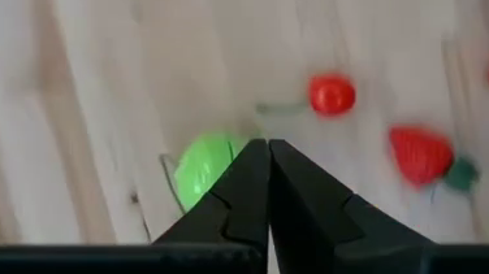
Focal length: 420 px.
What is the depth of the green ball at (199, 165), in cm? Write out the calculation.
Actual size ≈ 4.5 cm
Opposite edges: (177, 194), (226, 134)
Size in the image = √((226 − 177)² + (194 − 134)²) = 77 px
Distance = focal length × actual size ÷ size in the image = 420 × 4.5 ÷ 77 = 24.5 cm
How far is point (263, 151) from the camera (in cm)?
9.7
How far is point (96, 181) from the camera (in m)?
0.248
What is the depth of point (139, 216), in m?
0.250
